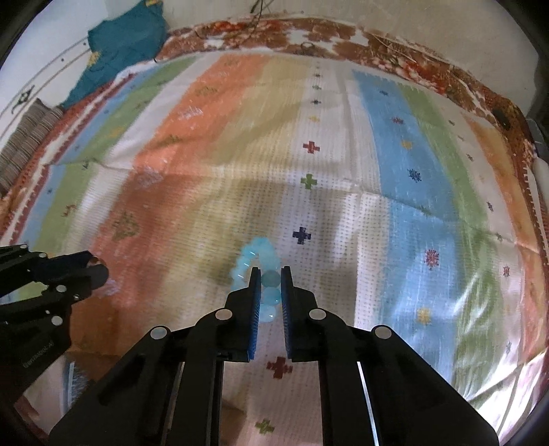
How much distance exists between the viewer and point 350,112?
0.275 m

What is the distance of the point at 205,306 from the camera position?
0.162 metres

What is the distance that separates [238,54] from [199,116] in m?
0.296

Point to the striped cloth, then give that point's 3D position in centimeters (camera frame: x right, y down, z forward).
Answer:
(395, 137), at (17.8, -12.9, 25.5)

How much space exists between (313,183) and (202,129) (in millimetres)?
170

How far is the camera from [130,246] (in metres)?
0.183

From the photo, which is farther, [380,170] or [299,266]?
[380,170]

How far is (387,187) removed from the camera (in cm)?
21.1

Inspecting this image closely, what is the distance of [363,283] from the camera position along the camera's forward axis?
16.4cm

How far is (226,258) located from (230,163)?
4.17 inches

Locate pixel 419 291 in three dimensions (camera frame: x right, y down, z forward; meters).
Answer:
(0.139, 0.064, 0.159)

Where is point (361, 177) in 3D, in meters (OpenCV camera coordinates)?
(0.096, -0.052, 0.215)

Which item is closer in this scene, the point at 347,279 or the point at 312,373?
the point at 312,373

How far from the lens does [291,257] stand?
0.179 metres

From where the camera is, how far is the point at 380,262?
0.561 feet

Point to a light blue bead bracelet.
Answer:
(270,278)

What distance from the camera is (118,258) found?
0.175 metres

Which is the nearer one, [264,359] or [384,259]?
[264,359]

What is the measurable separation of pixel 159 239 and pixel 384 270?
0.707ft
